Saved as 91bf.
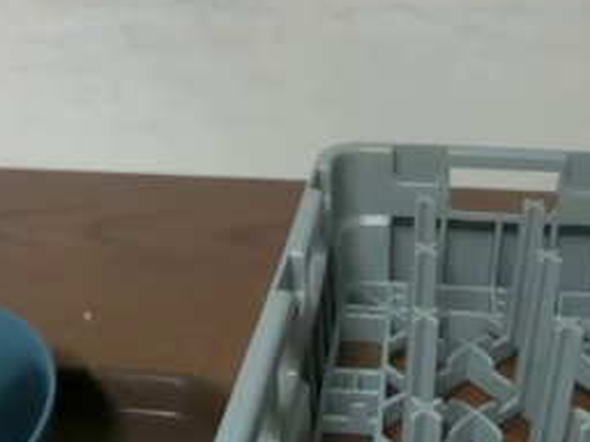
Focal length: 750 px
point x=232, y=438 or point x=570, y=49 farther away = point x=570, y=49
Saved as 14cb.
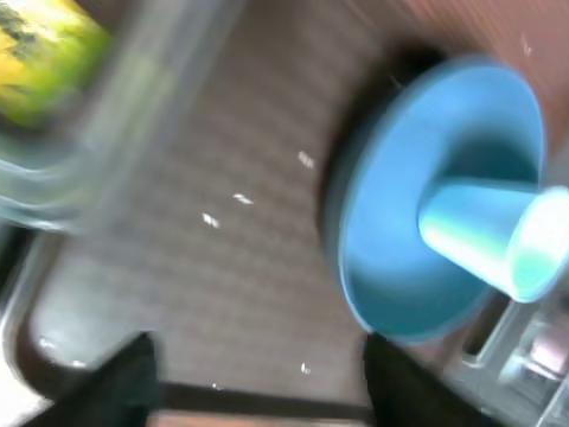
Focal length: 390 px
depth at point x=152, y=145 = 20.1 cm
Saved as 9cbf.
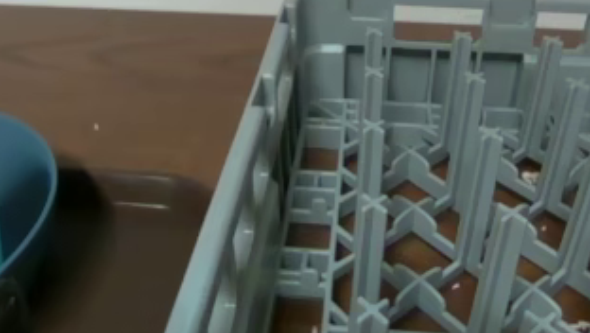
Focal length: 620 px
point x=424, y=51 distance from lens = 40.9 cm
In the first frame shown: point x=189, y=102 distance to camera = 61.1 cm
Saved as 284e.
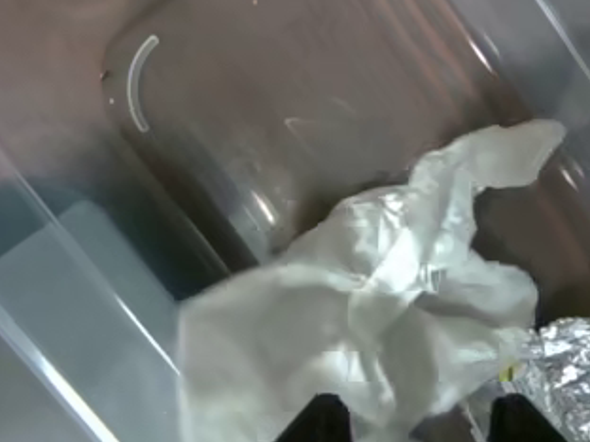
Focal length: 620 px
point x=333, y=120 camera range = 21.0 cm
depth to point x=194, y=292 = 22.4 cm
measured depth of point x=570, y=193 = 20.3 cm
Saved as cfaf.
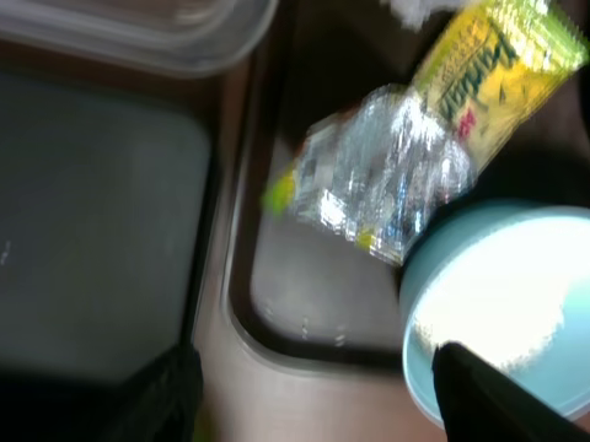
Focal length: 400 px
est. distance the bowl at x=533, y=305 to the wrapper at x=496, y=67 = 13.4 cm
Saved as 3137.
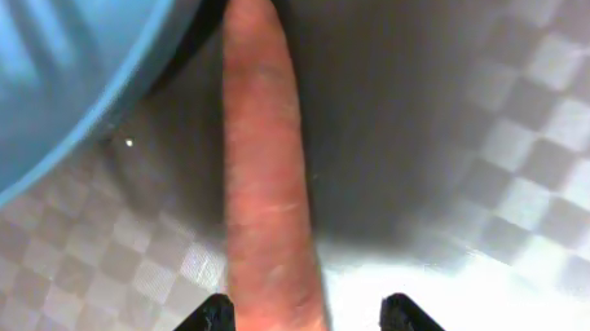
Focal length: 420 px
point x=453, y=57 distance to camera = 11.5 cm
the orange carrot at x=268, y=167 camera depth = 10.3 cm
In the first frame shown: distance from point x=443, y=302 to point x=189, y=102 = 29.0 cm
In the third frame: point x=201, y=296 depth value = 19.0 cm
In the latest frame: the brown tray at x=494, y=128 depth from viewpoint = 11.6 cm
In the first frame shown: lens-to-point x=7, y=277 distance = 49.5 cm
